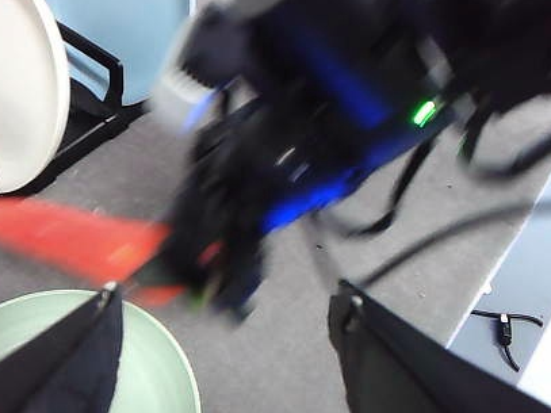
At what distance from the camera does the point at x=27, y=161 appear (cm)? Number only.
=> 49.2
In the actual world, the point at x=2, y=285 is how far from the point at x=448, y=285 (cm)? Number only.
=> 37.4
how far is it the point at x=31, y=71 to the point at x=27, y=161
Measure in cm. Number only.
=> 7.4
Depth of the point at x=31, y=71 from the viewer (cm)? Number only.
=> 47.5
What depth would a depth sensor at the camera report for the point at x=492, y=228 (cm)? Number only.
=> 59.1
Which is at less depth: the point at x=448, y=285 or the point at x=343, y=362?
=> point at x=343, y=362
Where along the depth axis is the point at x=2, y=285, counting from the camera (cm)? Number only.
=> 49.1
Let me know the depth of the point at x=459, y=299. Measure in cm. Number only.
=> 53.6
